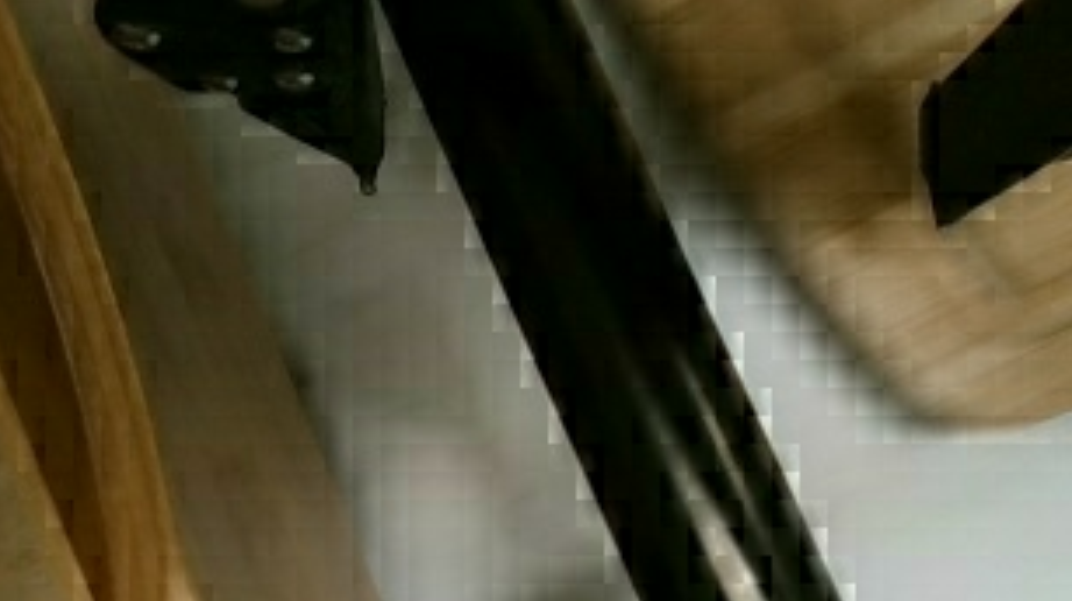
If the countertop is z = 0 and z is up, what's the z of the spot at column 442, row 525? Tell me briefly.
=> The spot at column 442, row 525 is 0.0 centimeters above the countertop.
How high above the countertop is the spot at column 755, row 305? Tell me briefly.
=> The spot at column 755, row 305 is 0.0 centimeters above the countertop.
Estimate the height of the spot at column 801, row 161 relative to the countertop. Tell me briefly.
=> Relative to the countertop, the height of the spot at column 801, row 161 is 1.6 centimeters.
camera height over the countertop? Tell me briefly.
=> The lens's height over the countertop is 21.7 centimeters.
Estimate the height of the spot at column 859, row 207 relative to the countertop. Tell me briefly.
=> The spot at column 859, row 207 is 1.7 centimeters above the countertop.
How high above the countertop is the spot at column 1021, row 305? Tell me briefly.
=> Relative to the countertop, the height of the spot at column 1021, row 305 is 1.5 centimeters.
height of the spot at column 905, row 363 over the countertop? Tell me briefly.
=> The spot at column 905, row 363 is 1.6 centimeters above the countertop.
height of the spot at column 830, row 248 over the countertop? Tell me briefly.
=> Measured up from the countertop, the spot at column 830, row 248 is at 1.6 centimeters.
